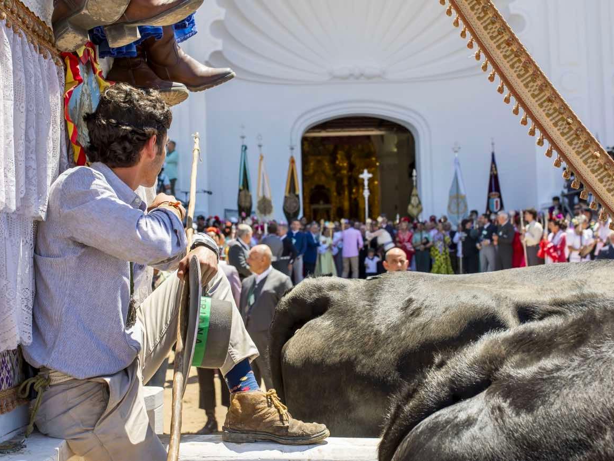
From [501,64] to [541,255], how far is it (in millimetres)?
9960

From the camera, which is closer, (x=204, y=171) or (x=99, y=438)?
(x=99, y=438)

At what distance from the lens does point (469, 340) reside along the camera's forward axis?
8.87ft

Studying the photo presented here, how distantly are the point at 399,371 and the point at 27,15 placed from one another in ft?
6.11

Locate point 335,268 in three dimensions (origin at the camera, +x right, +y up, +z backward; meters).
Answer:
(0.64, -0.85, -16.40)

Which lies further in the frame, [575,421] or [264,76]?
[264,76]

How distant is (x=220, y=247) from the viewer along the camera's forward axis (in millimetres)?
10475

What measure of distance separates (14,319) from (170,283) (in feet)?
2.51

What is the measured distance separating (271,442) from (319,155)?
2818 cm

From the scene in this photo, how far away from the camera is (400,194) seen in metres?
29.8

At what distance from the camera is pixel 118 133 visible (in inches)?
91.6

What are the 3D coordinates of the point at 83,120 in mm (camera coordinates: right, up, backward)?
(-841, 412, -2715)

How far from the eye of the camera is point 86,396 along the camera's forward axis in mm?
2238

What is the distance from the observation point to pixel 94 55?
327cm

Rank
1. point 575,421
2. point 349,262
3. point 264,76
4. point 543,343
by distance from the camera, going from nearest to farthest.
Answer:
point 575,421, point 543,343, point 349,262, point 264,76

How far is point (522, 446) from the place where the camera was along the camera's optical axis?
1719mm

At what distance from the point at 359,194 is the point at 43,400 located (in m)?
28.5

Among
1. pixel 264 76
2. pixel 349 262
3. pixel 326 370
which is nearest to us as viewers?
pixel 326 370

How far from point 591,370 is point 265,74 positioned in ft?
62.1

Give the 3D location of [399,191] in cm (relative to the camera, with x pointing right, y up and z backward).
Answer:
(382, 161, -2978)

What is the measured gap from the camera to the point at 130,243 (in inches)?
85.0

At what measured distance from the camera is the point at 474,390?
1955 millimetres

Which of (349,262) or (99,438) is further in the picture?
(349,262)
